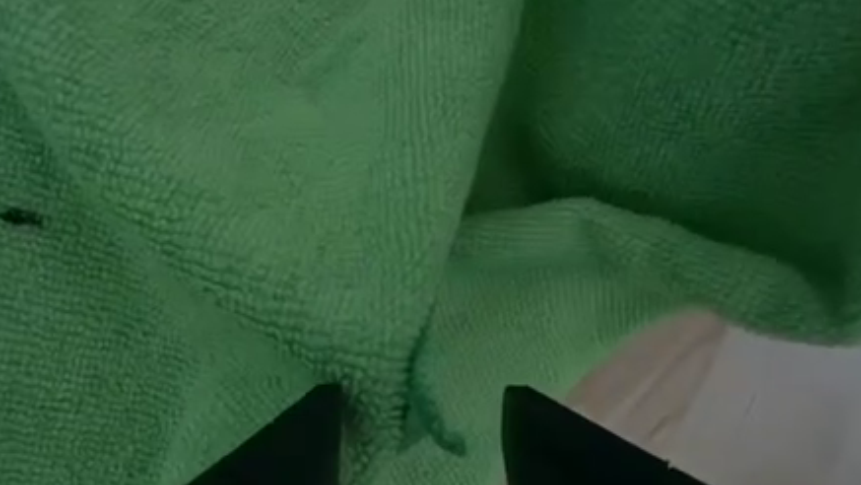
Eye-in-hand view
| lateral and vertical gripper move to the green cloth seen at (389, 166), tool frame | left 0.01 m, up 0.04 m |
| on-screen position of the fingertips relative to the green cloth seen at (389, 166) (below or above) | below |
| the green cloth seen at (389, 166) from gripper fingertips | 0.05 m |
